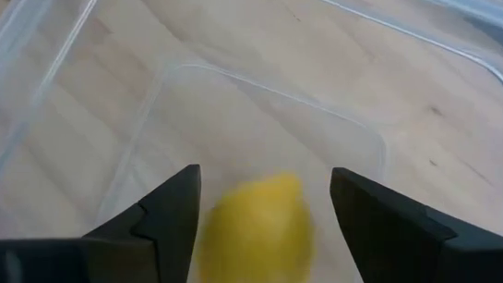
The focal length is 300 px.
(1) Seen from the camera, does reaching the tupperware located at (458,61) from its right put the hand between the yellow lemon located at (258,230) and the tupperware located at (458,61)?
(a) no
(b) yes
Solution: a
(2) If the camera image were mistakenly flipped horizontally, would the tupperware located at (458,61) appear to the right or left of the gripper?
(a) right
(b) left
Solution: b
